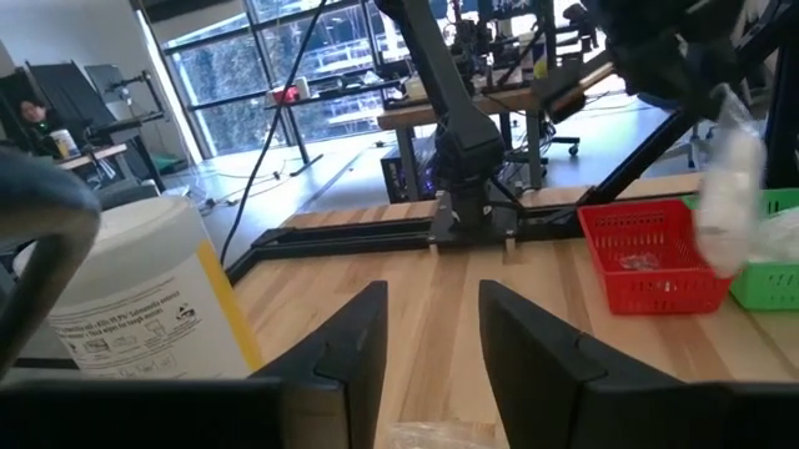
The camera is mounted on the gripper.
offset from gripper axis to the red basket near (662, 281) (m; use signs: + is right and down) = +0.22, +0.11
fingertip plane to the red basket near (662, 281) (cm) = 23
